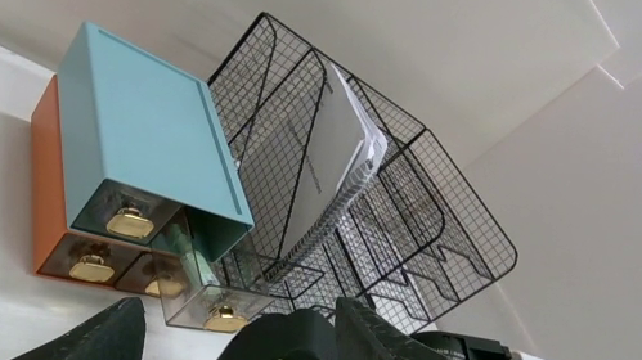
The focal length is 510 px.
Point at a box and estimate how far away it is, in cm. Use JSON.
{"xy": [147, 154], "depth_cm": 45.3}
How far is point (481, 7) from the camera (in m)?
0.77
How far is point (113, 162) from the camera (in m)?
0.41
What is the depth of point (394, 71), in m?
0.83
